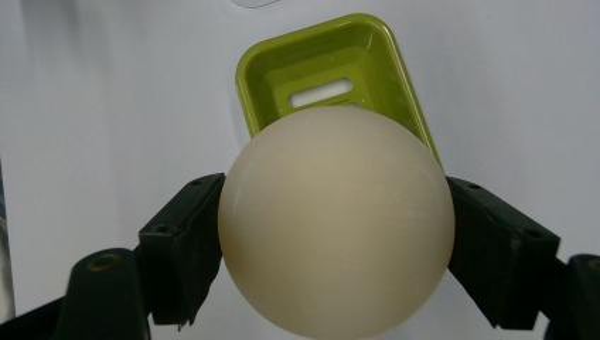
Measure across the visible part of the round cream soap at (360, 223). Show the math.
Actual size: about 6.3 cm
Opposite edges: (220, 223), (453, 223)
Size in the image = 453 - 220 = 233 px
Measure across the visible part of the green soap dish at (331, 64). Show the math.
Actual size: about 9.7 cm
Opposite edges: (238, 67), (411, 87)
Size in the image = sqrt((411 - 238)^2 + (87 - 67)^2) = 174 px
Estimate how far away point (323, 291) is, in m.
0.077
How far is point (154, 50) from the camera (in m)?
0.221
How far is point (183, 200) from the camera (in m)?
0.080
